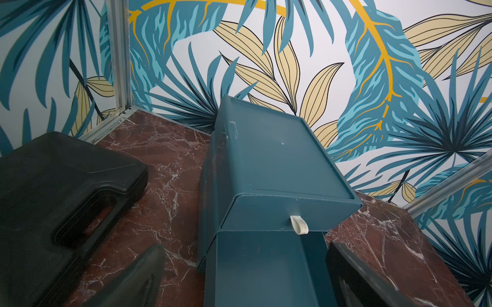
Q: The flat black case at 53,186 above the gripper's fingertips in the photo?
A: Yes
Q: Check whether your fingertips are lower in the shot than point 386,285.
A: No
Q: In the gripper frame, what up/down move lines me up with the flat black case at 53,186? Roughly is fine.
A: 7 centimetres down
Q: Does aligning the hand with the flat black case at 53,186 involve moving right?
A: No
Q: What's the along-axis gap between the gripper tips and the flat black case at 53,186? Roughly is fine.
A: ~15 centimetres
